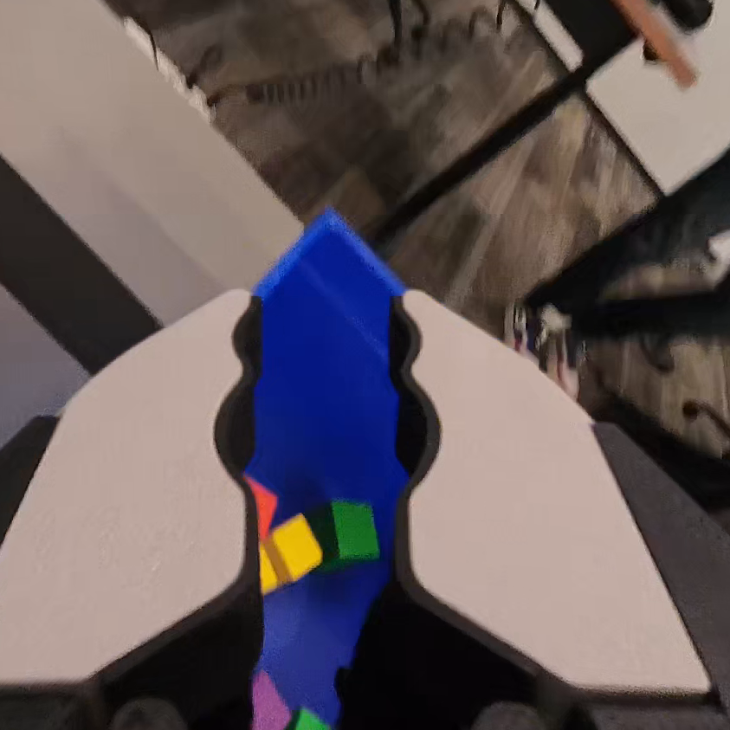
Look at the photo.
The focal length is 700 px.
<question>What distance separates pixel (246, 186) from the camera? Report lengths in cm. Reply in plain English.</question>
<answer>The range from the camera to pixel (246, 186) is 41.4 cm.</answer>
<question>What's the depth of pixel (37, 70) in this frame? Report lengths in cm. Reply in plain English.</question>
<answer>From where the picture was taken, pixel (37, 70) is about 33.7 cm away.</answer>
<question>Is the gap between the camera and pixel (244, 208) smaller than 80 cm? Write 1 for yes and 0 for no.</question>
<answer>1</answer>
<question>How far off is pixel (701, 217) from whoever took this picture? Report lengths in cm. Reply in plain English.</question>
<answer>Seen from the camera, pixel (701, 217) lies at a depth of 169.0 cm.</answer>
